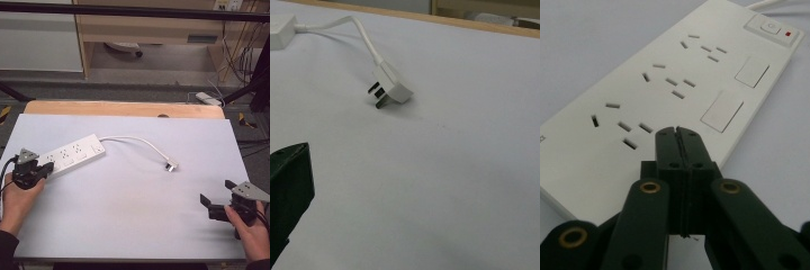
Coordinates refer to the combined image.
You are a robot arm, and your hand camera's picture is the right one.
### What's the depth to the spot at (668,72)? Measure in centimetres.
The depth is 15.6 centimetres.

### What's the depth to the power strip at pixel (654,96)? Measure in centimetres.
The depth is 14.3 centimetres.

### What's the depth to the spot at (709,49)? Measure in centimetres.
The depth is 17.6 centimetres.

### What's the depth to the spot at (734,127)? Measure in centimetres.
The depth is 13.7 centimetres.

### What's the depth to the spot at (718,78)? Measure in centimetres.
The depth is 15.9 centimetres.

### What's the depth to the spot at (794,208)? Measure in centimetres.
The depth is 14.2 centimetres.

